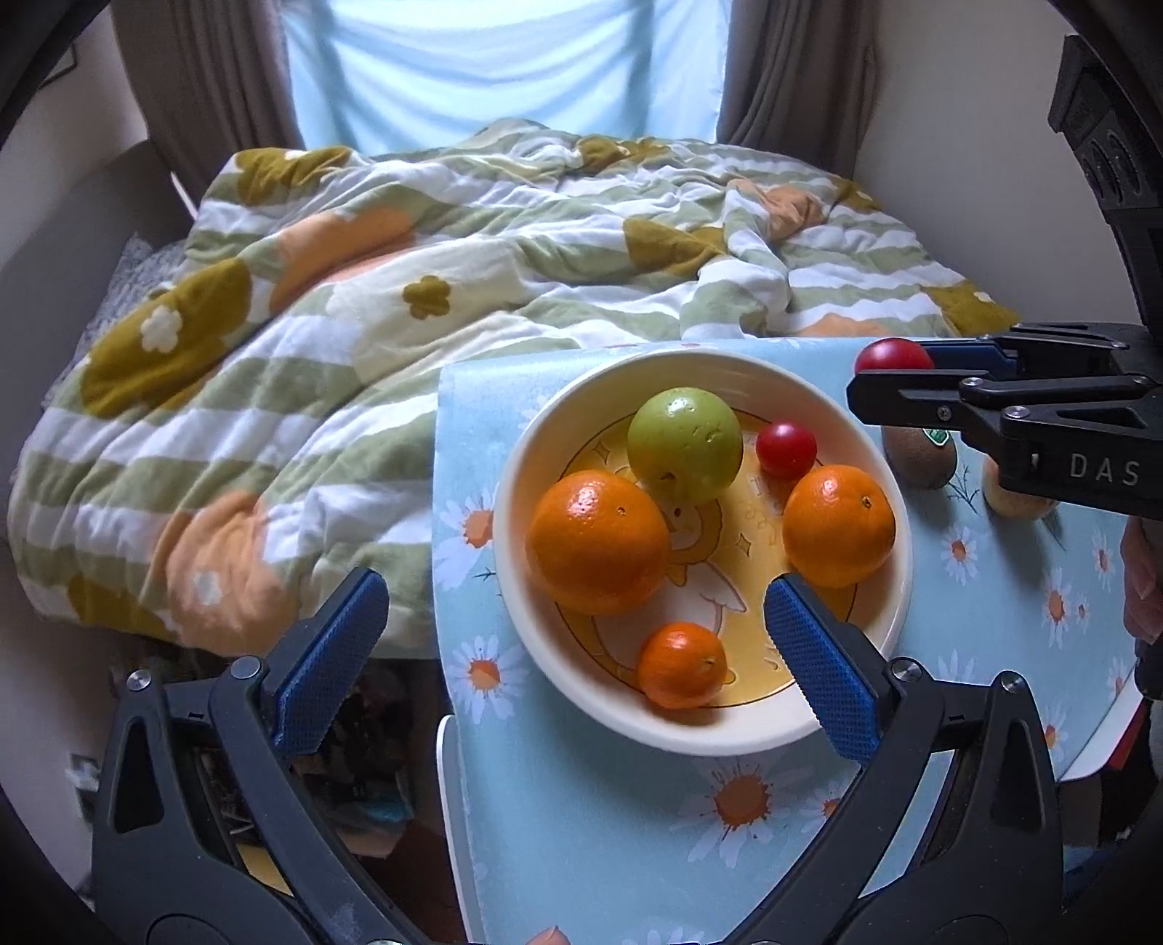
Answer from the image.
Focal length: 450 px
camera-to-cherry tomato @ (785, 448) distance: 20.9 centimetres
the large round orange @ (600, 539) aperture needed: 5.3 centimetres
